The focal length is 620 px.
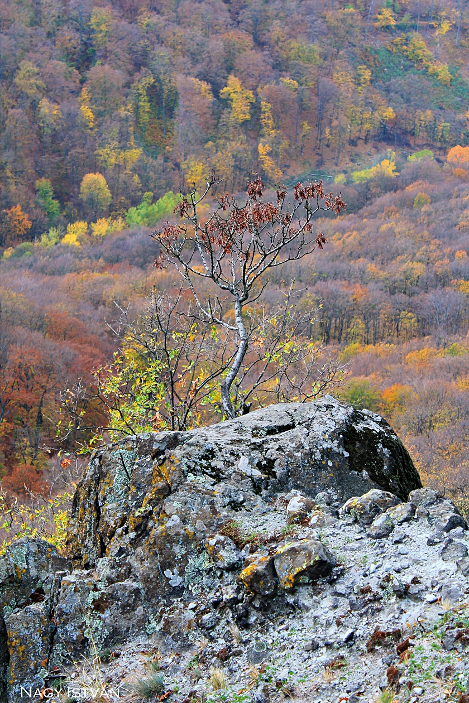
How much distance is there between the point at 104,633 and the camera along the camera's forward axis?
4.02m

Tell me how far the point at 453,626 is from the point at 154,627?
6.10ft

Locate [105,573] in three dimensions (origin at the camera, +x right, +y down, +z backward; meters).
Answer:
(-0.91, 1.56, -4.33)

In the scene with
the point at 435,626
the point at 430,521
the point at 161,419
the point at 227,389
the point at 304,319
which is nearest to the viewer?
the point at 435,626

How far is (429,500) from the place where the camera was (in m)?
4.34

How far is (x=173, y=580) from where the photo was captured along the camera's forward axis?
13.8 ft

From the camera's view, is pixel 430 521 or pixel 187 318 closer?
pixel 430 521

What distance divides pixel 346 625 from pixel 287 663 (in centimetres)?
40

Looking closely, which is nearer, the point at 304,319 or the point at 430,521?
the point at 430,521

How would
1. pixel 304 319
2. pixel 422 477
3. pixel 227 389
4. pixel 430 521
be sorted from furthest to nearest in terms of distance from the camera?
pixel 422 477 > pixel 304 319 > pixel 227 389 > pixel 430 521

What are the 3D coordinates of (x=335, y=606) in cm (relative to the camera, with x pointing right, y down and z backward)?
(61, 155, -374)

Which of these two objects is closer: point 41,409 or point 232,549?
point 232,549

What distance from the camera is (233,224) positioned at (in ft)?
22.1

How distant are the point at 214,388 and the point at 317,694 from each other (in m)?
6.42

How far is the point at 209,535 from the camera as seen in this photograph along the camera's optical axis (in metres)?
4.40

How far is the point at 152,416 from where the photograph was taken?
9569mm

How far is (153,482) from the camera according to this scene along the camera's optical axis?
4.85 metres

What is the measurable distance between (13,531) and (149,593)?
20.6m

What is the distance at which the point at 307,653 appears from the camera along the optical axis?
139 inches

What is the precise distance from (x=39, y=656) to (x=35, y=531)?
17.0 ft

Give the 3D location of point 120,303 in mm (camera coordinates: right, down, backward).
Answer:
(-12528, -5302, -67844)

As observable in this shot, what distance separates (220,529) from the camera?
447 centimetres

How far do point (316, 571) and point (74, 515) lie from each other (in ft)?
7.98
